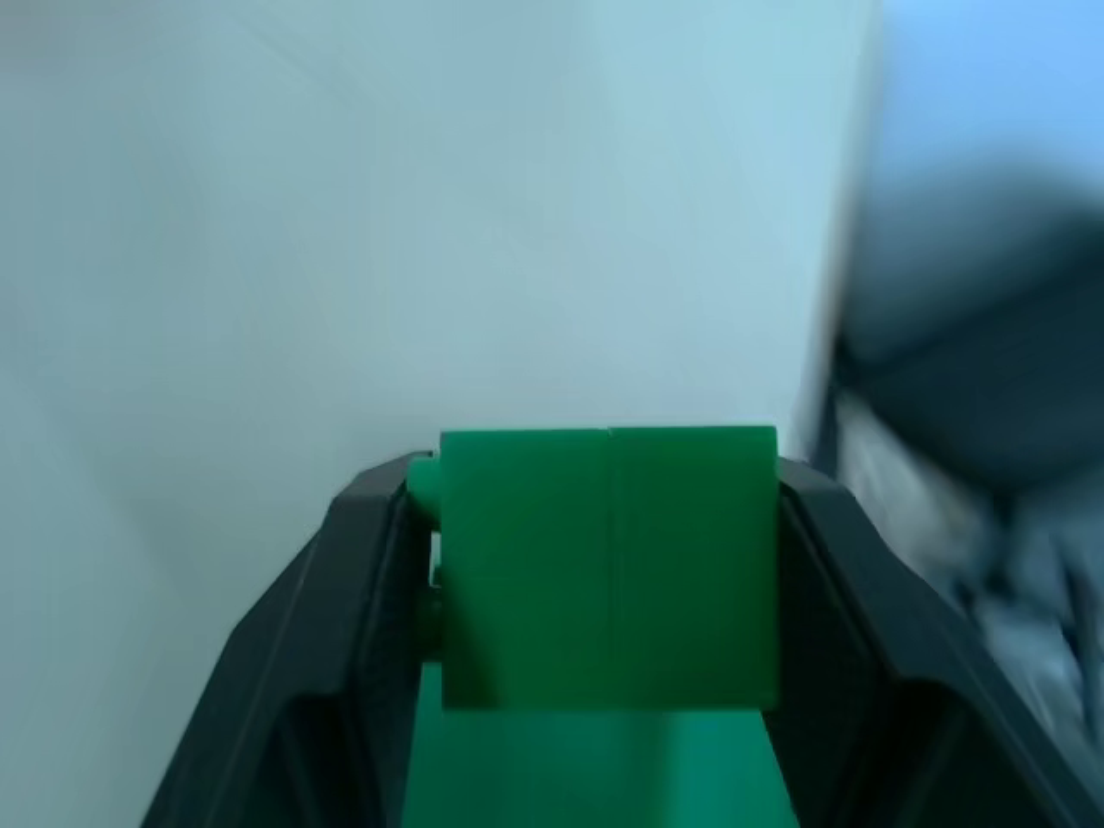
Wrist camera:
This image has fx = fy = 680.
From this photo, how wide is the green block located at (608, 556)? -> 3.8 centimetres
